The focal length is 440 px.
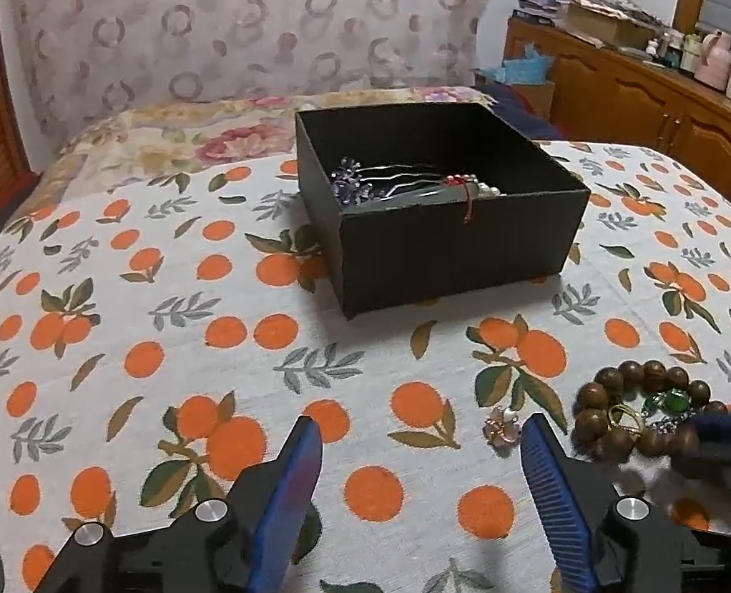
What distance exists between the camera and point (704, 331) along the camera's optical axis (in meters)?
0.202

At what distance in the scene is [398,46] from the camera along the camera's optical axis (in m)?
1.876

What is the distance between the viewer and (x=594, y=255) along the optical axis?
250 millimetres

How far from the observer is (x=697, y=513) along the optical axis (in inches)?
4.94

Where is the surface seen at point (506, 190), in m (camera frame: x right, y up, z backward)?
(0.089, 0.069, -0.268)

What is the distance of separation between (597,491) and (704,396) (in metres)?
0.135

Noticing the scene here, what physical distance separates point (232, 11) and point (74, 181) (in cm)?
123.4

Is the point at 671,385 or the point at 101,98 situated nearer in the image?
the point at 671,385

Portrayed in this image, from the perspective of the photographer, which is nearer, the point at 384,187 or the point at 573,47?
the point at 384,187

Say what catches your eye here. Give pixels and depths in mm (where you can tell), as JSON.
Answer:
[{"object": "black open box", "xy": [438, 214], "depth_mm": 179}, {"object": "tablecloth", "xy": [138, 329], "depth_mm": 200}, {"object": "small flower brooch", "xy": [501, 426], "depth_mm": 163}, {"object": "brown wooden bead bracelet", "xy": [617, 407]}, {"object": "wooden sideboard", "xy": [674, 114], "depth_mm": 1139}]

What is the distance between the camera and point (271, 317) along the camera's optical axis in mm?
207

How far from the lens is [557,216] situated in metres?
0.200

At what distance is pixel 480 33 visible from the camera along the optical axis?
1.925m

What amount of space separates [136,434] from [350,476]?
0.090 metres

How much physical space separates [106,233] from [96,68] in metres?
1.931

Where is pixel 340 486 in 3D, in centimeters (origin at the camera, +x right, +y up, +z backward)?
(-1.0, -6.7, -14.6)

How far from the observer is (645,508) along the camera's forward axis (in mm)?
65

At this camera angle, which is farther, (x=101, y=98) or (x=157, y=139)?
(x=101, y=98)
